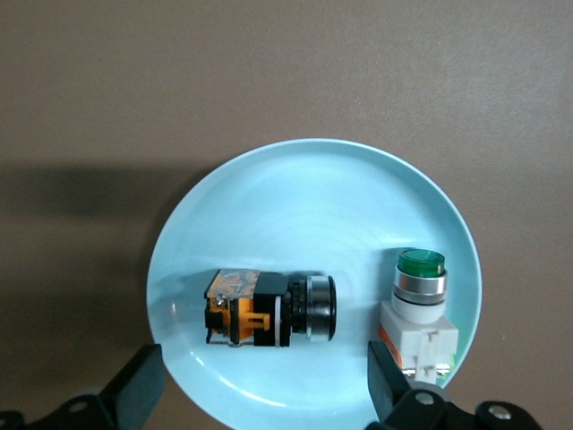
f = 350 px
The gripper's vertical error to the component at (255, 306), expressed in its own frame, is 1.7 cm up.
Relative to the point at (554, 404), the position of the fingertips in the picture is higher.
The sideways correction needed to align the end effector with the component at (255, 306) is 0.7 cm to the left.
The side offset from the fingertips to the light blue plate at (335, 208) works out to 3.6 cm to the right.
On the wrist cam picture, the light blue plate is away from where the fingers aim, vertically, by 6.5 cm up.
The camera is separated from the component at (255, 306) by 17.3 cm.
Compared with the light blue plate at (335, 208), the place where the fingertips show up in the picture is lower.
